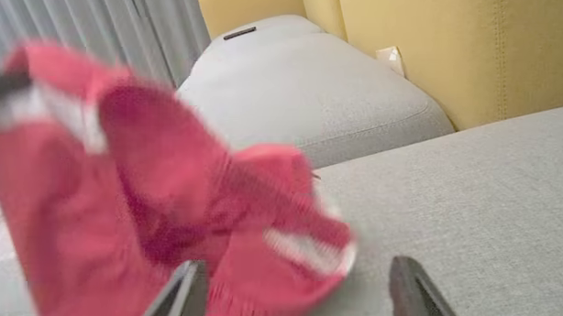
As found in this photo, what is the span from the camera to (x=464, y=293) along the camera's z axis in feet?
0.76

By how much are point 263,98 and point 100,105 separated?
0.63 meters

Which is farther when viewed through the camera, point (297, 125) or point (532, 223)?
point (297, 125)

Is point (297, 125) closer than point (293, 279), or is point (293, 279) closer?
point (293, 279)

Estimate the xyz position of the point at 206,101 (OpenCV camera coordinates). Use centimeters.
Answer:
(-15.4, -11.4, 97.3)

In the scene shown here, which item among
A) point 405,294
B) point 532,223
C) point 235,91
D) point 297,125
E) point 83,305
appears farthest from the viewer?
point 235,91

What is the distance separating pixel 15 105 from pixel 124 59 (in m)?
3.75

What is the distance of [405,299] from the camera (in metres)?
0.09

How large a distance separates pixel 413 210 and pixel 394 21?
0.73 meters

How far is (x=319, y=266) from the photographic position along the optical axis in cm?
25.2

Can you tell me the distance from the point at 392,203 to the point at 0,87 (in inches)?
10.37

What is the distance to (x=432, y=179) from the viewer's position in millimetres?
365

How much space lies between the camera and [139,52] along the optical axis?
3849 millimetres

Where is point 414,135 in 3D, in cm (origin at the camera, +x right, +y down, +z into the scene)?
(19.8, -3.3, 68.3)

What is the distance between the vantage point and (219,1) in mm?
2897

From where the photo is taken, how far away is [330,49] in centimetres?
120.9

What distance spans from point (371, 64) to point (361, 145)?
37.1 cm

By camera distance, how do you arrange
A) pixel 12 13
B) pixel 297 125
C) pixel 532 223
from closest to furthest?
pixel 532 223, pixel 297 125, pixel 12 13

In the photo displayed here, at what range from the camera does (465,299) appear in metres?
0.23

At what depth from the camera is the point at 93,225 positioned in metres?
0.24

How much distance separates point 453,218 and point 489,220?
0.89 inches

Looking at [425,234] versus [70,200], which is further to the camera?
[425,234]

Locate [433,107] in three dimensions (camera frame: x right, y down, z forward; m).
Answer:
(0.235, -0.076, 0.716)
